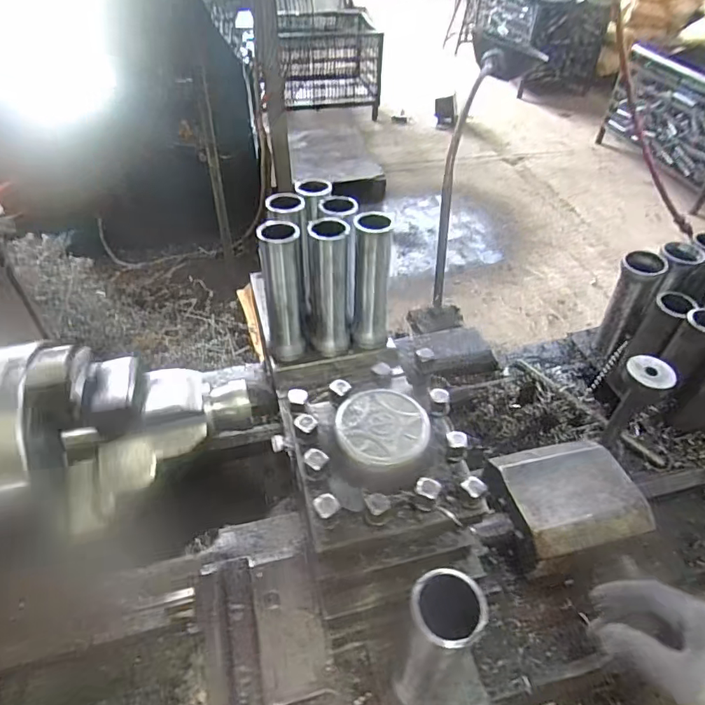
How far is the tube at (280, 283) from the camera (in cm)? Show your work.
Endpoints: (277, 220), (284, 363)
True size ≈ 19.1 cm
Size in pixels = sqrt((284 - 277)^2 + (363 - 220)^2) = 143 px
Focal length ≈ 500 px
Depth = focal length * true size / size in pixels = 500 * 19.1 / 143 = 66.8 cm
